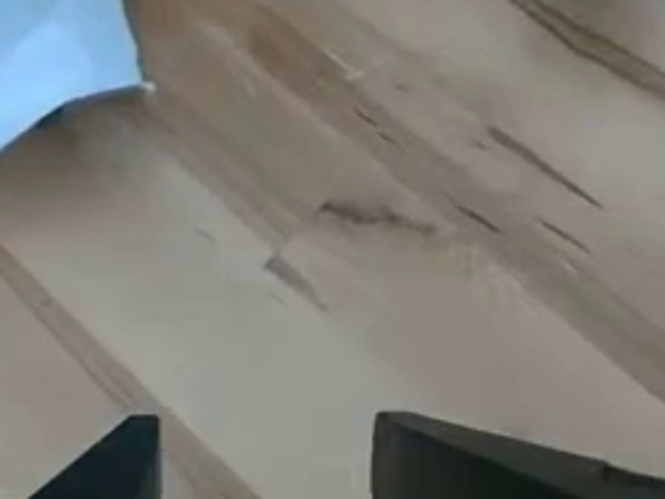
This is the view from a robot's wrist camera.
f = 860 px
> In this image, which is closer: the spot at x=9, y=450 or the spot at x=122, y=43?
spot at x=9, y=450
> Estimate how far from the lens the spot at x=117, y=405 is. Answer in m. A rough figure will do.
0.21
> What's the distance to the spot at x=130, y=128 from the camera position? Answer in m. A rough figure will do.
0.24
